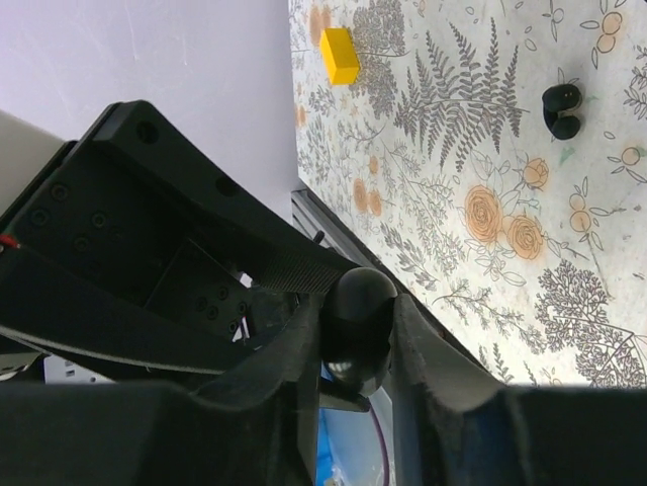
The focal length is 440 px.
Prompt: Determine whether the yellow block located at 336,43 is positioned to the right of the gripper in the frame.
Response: no

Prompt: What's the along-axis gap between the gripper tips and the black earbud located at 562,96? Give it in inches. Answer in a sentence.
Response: The black earbud located at 562,96 lies ahead of the gripper tips, along the gripper axis, by 4.2 in.

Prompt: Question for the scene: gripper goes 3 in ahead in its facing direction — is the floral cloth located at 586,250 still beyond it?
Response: no

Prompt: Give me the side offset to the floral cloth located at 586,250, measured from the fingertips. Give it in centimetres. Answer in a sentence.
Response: The off-center distance of the floral cloth located at 586,250 from the gripper centerline is 11.7 cm right.

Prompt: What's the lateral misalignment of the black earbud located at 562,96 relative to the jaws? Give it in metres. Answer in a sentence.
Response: Relative to the jaws, the side-to-side position of the black earbud located at 562,96 is 0.097 m right.

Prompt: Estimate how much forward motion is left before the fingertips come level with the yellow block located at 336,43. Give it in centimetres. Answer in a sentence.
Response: The fingertips would draw level with the yellow block located at 336,43 after a forward move of 35.4 cm.

